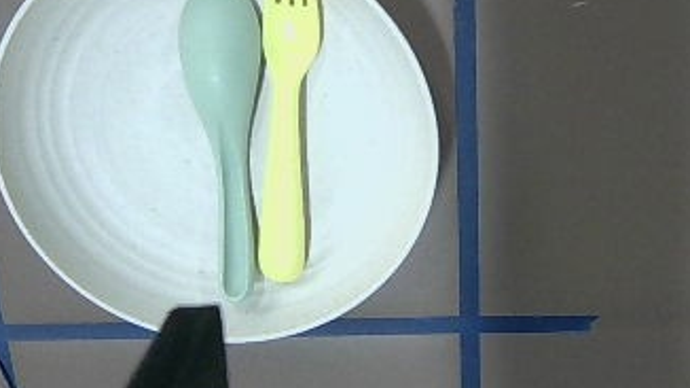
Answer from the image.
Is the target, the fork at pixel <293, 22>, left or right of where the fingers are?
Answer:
left
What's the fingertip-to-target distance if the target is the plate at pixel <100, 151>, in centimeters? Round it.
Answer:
35cm
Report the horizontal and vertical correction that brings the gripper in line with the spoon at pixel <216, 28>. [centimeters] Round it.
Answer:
left: 12cm, up: 1cm
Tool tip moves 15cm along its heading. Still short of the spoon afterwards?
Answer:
yes
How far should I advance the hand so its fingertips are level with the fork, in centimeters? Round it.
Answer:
28cm
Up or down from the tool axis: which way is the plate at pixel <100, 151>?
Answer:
down
